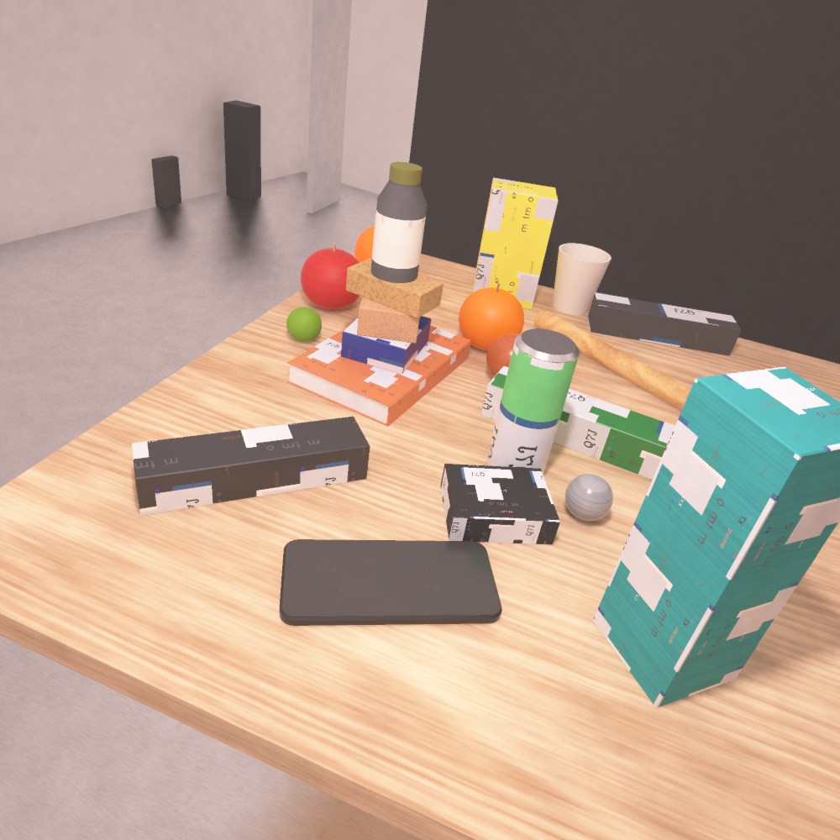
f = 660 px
what depth is the spot at (166, 39) at
Tell me briefly.
That's 2837 millimeters.
Along the optical axis, what's the offset from the ball @ (589, 497) to the cup @ (578, 277)? Tell me briefly.
Close to 344 millimeters.
Is the spot at (700, 139) nearer the camera than the spot at (448, 467), or is it the reverse? Tell me briefly.
That's the spot at (448, 467).
